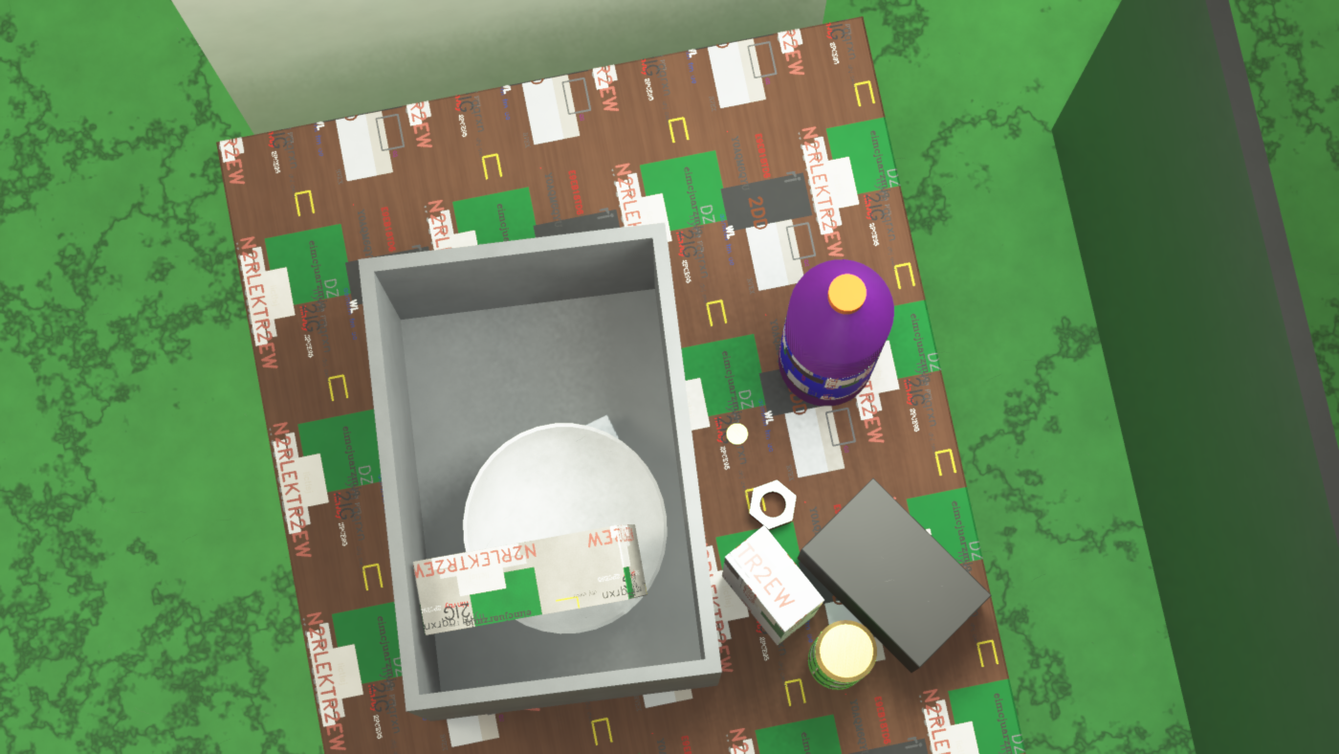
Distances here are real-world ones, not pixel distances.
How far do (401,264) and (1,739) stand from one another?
109.6 cm

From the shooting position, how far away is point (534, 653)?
7.801 ft

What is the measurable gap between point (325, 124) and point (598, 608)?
524 mm

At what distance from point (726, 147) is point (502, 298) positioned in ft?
0.848

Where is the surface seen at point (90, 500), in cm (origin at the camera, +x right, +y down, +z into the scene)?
(-67.4, 14.4, 306.7)

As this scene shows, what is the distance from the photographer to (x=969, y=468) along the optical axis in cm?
307.1

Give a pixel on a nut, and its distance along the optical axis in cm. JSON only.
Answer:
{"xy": [779, 492], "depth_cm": 238.4}

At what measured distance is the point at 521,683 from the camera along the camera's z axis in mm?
2157

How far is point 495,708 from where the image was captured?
7.512 feet

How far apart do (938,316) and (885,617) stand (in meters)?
0.858

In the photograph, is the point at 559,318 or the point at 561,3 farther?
the point at 561,3

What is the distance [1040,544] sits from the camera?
3055mm

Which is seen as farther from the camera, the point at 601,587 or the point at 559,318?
the point at 559,318

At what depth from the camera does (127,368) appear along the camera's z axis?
3093 mm

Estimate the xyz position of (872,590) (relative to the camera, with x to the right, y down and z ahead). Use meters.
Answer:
(0.178, 0.187, 2.305)

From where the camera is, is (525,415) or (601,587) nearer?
(601,587)

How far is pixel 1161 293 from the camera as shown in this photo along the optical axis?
8.936ft

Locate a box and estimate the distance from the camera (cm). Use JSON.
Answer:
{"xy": [771, 585], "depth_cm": 221.4}

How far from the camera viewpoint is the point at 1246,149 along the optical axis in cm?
229.9
